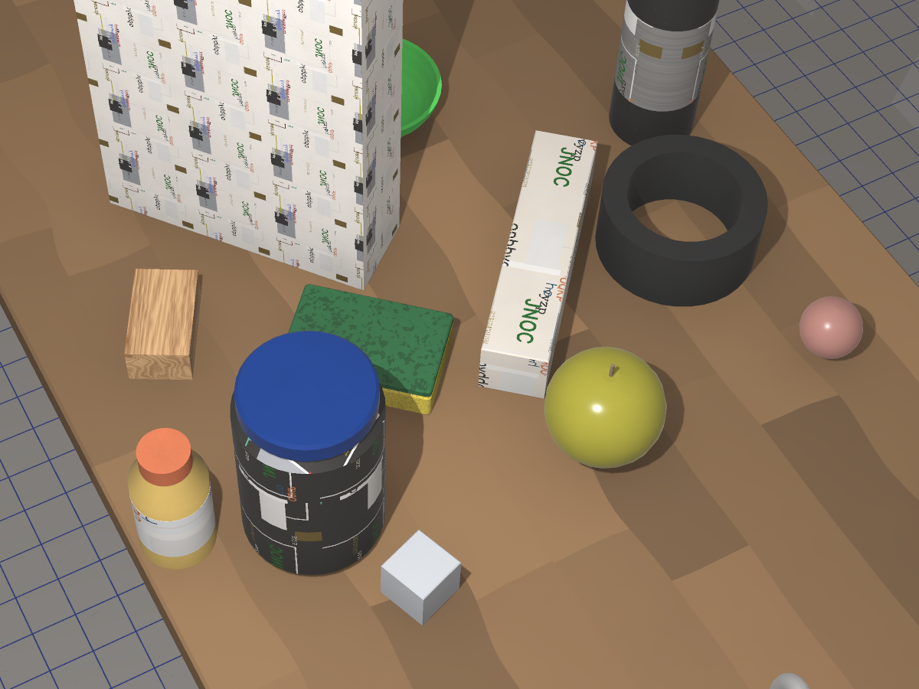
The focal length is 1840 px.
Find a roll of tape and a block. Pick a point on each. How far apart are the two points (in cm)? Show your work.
Roll of tape: at (693, 182), depth ≈ 123.9 cm
Block: at (163, 324), depth ≈ 114.6 cm
Gap in the image plane ≈ 35.5 cm
Depth gap = 123.9 - 114.6 = 9.3 cm
Total distance = sqrt(gap in the image plane^2 + depth gap^2) = sqrt(35.5^2 + 9.3^2) = 36.7 cm
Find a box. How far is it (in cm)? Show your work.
Location: (537, 266)
Opposite edges: (504, 256), (571, 271)
Apparent size = sqrt((571 - 504)^2 + (271 - 256)^2) = 69 px
True size ≈ 4.3 cm
Distance from the camera = focal length * true size / apparent size = 1840 * 4.3 / 69 = 114.7 cm
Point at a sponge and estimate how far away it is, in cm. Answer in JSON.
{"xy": [386, 338], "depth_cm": 114.6}
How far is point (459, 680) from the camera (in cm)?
104.1
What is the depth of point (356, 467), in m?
0.99
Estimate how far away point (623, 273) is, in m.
1.20
